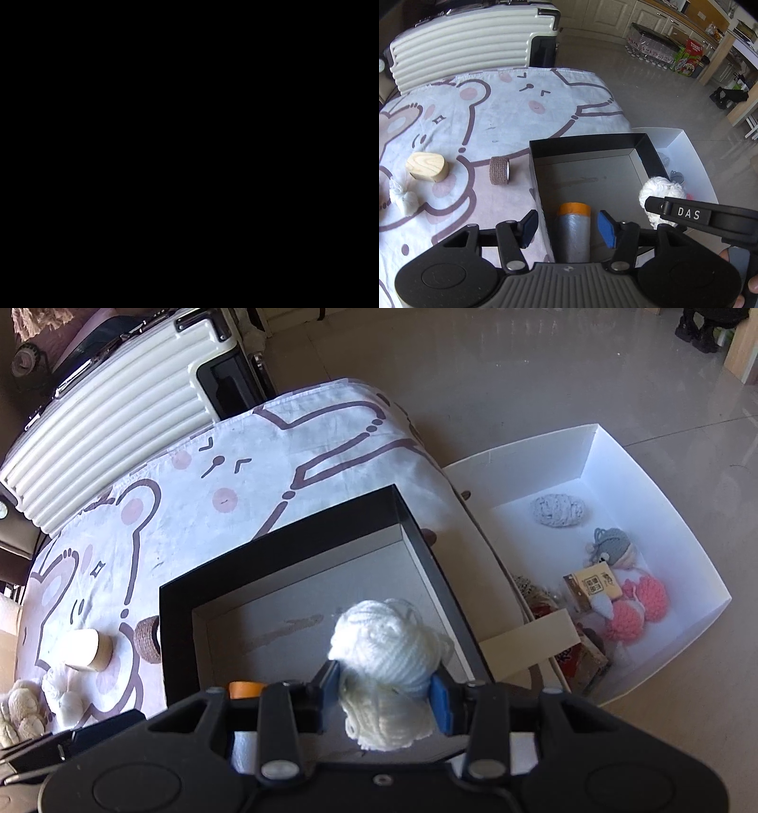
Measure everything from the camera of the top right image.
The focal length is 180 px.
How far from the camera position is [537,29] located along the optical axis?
31.6 cm

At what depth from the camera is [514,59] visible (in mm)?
378

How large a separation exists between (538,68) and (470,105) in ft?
0.645

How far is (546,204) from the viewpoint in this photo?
25.0cm

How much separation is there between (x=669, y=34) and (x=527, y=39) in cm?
145.6

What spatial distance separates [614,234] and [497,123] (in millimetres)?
294

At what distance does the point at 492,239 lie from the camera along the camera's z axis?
0.286 ft

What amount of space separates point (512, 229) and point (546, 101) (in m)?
0.319

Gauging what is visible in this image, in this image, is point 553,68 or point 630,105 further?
point 630,105

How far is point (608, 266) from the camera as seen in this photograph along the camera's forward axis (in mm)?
59

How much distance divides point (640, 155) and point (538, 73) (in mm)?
317

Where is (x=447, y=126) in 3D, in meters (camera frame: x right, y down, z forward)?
(-0.238, -0.086, 0.285)

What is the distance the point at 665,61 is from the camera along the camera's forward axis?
1029 mm

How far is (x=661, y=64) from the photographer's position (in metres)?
1.058

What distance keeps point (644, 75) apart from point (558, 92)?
2.700 feet

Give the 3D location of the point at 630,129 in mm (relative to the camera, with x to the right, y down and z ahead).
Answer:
(137, -87, 360)

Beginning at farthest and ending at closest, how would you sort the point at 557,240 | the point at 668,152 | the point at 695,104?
the point at 695,104 → the point at 668,152 → the point at 557,240

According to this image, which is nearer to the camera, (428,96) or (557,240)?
(557,240)

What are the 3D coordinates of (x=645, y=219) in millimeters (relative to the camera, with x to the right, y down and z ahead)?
(129, 82, 264)

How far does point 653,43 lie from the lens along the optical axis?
0.906m

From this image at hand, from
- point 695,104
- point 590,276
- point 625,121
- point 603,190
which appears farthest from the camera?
point 695,104

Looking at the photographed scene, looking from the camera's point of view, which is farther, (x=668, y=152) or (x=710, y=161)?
(x=710, y=161)

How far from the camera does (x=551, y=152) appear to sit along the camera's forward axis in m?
0.260
